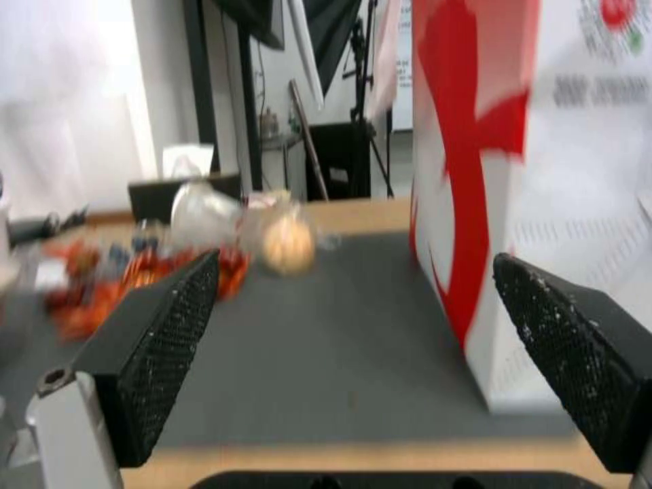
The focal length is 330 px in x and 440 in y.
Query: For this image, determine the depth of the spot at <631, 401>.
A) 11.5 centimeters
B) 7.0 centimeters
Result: B)
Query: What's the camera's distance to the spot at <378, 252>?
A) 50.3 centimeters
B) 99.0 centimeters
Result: A)
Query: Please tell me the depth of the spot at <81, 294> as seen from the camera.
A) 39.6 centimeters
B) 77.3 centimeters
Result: A)
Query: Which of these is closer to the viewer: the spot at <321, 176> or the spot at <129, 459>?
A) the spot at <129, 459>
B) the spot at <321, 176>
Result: A)
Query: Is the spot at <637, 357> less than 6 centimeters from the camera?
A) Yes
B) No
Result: B)
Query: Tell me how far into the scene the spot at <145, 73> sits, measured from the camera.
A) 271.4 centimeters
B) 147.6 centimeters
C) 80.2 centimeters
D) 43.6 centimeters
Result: C)
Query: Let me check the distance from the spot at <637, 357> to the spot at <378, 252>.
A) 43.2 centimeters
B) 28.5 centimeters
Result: A)
